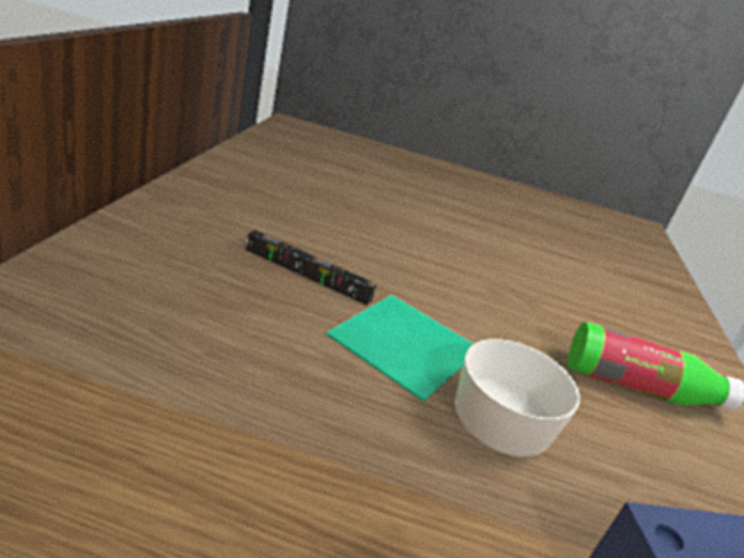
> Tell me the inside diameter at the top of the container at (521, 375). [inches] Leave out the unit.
3.6
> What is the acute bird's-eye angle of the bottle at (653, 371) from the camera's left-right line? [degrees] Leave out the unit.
13
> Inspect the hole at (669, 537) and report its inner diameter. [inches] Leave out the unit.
0.6
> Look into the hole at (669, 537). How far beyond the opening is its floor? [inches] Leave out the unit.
0.2
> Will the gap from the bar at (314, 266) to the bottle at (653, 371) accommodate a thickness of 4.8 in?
yes
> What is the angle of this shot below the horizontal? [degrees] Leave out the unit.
30
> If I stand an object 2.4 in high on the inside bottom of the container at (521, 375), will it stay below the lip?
no
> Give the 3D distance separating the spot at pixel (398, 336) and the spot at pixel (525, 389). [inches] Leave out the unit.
4.8
